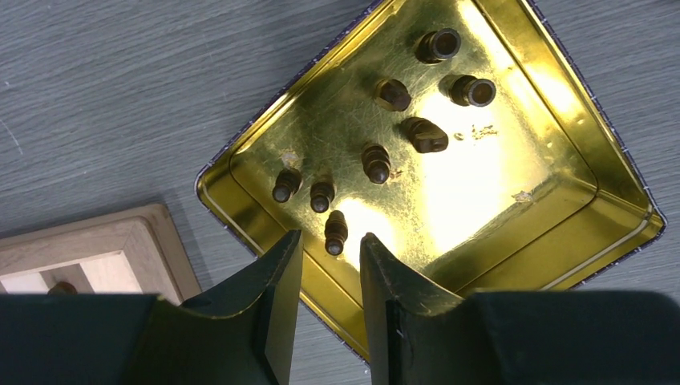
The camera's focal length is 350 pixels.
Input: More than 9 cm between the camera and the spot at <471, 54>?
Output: yes
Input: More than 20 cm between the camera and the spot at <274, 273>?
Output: no
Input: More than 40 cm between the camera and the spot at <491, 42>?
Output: no
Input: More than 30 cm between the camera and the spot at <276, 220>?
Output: no
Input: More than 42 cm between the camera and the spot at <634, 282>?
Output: no
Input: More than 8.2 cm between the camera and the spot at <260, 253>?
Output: yes
